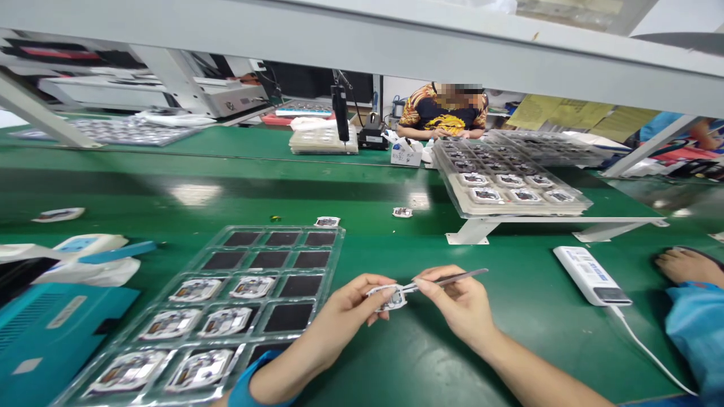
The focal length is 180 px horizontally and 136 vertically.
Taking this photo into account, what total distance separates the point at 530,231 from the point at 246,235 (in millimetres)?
671

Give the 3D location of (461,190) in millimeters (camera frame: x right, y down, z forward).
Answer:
(167, -29, 272)

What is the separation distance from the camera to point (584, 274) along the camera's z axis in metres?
0.250

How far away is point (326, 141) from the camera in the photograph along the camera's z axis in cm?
77.3

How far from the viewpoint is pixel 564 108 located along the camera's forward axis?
39.1cm

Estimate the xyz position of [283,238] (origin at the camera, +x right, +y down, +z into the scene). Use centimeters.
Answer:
(-15.4, 9.8, 44.0)

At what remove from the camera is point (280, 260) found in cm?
40.0

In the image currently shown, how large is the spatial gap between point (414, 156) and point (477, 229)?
1.460 ft

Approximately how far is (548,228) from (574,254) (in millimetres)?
102

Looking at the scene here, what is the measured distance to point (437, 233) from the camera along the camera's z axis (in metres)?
0.401

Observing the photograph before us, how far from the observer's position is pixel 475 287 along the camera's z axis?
0.189 m

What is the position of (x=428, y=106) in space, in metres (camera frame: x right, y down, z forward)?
(0.364, -0.718, 0.941)

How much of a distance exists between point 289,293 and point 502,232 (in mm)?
479

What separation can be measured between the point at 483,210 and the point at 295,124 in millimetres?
925

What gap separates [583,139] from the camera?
51.8 centimetres

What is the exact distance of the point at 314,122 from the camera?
36.13 inches

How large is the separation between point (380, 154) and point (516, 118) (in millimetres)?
503

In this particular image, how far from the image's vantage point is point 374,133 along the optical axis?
73.1 centimetres
